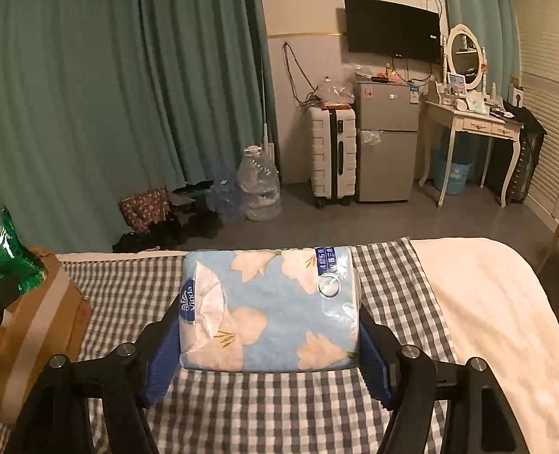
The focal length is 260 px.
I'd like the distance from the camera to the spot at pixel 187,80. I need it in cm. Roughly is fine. 160 centimetres from the camera.
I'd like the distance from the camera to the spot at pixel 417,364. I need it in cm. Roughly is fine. 6 centimetres from the camera.
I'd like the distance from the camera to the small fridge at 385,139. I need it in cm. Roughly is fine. 138 centimetres from the camera.
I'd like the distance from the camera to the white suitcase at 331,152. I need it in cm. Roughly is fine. 145 centimetres from the camera.
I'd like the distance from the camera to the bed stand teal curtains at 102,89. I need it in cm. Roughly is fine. 108 centimetres from the camera.
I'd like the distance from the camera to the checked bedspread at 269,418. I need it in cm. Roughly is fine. 23 centimetres from the camera.
